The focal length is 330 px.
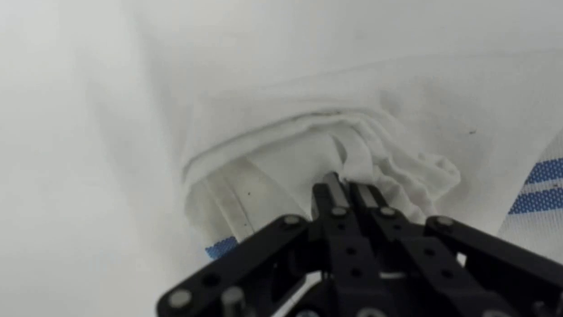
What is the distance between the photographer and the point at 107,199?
22.5cm

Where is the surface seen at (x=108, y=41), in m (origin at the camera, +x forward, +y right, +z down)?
(0.184, -0.096, -0.065)

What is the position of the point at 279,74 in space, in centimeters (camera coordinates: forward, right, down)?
(17.6, -0.1, -4.5)

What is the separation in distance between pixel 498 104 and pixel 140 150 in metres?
0.201

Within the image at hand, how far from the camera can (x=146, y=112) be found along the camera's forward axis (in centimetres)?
19.6

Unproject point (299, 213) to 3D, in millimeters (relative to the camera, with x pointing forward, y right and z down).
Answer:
(193, 11, 32)

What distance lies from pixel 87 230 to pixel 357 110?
0.672 ft

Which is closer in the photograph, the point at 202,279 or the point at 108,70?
the point at 202,279

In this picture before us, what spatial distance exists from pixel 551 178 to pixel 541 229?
2.7cm

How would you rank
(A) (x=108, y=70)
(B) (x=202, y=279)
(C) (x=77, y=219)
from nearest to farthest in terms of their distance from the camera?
(B) (x=202, y=279)
(A) (x=108, y=70)
(C) (x=77, y=219)

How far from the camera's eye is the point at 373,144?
0.170 meters

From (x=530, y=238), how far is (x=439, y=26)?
11.9cm

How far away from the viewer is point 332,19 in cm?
16.3

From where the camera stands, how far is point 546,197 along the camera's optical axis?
0.168 meters

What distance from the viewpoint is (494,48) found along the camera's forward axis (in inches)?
6.19

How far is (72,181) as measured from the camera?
0.224m

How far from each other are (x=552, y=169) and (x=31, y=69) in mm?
291

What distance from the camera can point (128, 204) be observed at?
0.733ft

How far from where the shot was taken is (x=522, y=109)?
163 mm

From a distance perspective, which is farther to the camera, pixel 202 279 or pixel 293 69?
pixel 293 69

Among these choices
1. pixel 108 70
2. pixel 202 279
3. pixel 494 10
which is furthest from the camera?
pixel 108 70

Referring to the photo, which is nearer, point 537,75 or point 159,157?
point 537,75

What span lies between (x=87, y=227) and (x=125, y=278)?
1.89 inches
